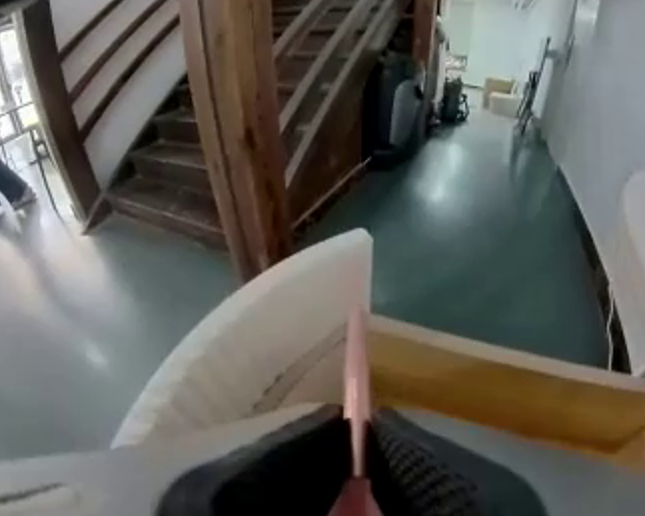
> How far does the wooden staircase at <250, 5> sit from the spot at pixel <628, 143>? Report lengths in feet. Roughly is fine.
approx 5 ft
